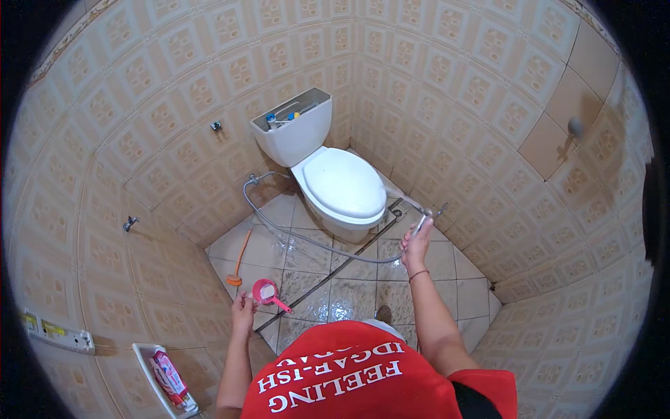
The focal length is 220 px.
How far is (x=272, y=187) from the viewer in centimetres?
146.9

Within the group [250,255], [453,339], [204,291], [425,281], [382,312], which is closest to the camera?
[453,339]

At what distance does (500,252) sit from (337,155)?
1.200 meters

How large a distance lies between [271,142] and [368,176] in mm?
517

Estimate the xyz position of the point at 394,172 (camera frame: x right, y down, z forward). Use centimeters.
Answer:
(47.0, -28.8, 153.8)

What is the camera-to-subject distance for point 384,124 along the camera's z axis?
51.41 inches

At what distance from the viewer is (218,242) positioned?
1.378 metres

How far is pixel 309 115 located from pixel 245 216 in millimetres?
858

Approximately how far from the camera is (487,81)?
23.48 inches

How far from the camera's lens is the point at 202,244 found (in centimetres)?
130.8

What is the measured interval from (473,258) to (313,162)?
1.289 m

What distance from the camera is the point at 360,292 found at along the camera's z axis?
1.303m

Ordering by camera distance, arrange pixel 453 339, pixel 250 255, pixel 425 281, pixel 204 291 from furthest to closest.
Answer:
1. pixel 250 255
2. pixel 204 291
3. pixel 425 281
4. pixel 453 339

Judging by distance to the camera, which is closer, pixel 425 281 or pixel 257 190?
pixel 425 281

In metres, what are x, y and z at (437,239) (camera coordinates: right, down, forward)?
(0.813, 0.216, 1.492)

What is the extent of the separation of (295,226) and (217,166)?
2.185 ft

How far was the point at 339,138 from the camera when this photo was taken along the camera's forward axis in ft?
5.151

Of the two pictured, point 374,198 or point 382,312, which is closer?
point 374,198

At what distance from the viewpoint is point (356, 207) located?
40.95 inches

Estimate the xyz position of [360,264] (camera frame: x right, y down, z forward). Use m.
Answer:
(0.194, 0.350, 1.376)

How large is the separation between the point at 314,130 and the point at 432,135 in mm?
661

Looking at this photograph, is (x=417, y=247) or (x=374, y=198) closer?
(x=417, y=247)

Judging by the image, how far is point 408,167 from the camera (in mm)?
1376
